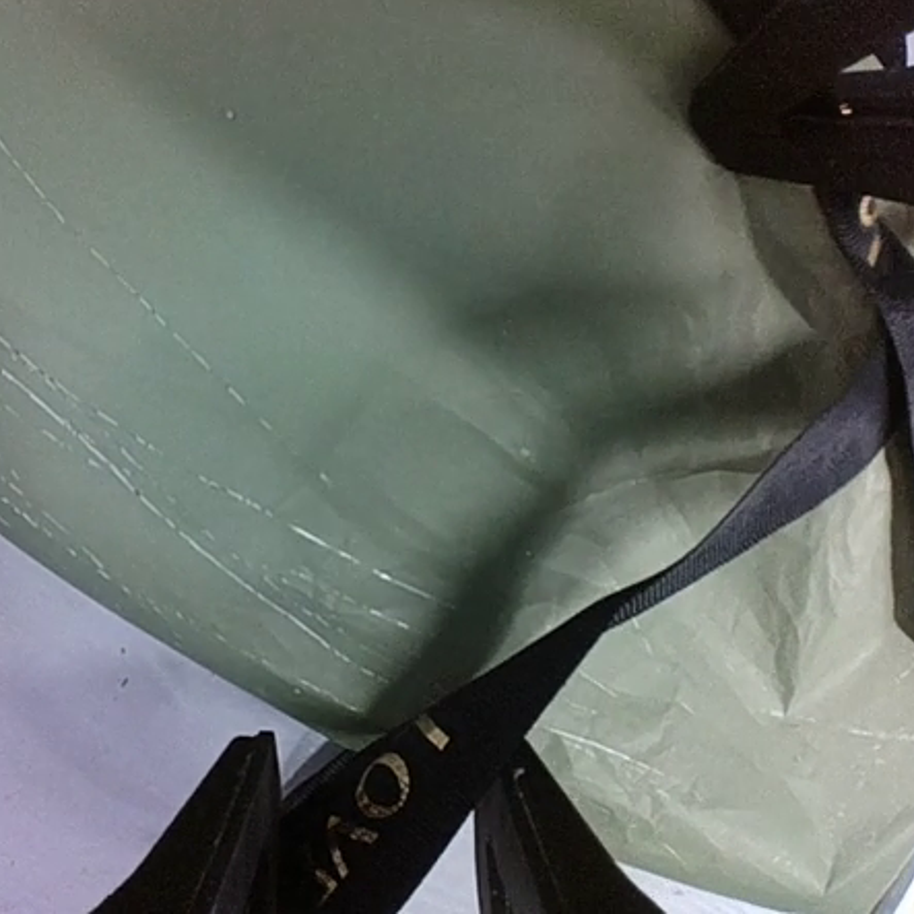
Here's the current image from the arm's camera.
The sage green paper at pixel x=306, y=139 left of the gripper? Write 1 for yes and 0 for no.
1
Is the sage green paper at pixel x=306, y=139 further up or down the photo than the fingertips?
The sage green paper at pixel x=306, y=139 is further up in the photo.
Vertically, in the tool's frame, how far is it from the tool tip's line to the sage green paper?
That's 3.1 inches up, gripper frame.
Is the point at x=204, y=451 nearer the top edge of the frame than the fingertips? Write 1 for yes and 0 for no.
1.
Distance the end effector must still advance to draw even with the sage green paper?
Roughly 2.6 inches.
